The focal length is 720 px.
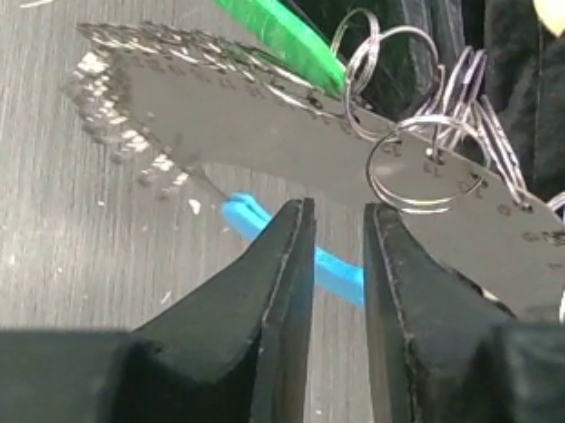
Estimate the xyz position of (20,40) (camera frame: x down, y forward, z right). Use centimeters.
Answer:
(-11.5, 48.5, -17.5)

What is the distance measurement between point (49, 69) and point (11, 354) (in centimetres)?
48.6

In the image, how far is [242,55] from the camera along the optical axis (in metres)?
0.153

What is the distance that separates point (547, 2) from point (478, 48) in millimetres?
72

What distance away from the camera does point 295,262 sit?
0.391ft

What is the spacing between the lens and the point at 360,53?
13.5 centimetres

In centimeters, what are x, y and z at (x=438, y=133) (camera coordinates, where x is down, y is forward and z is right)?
(-1.5, 13.6, 3.0)

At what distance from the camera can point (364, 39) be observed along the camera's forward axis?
14.0 centimetres

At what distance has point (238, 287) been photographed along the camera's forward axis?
99mm

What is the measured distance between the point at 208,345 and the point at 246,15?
0.289 ft

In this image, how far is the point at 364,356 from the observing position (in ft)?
1.776

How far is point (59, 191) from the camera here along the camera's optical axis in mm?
485

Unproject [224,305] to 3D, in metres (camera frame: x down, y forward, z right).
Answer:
(0.012, 0.093, -0.007)

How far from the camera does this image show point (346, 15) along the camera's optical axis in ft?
0.470

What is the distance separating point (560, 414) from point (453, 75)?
11.3 centimetres

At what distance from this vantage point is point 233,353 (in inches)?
2.91

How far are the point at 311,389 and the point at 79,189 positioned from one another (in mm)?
214
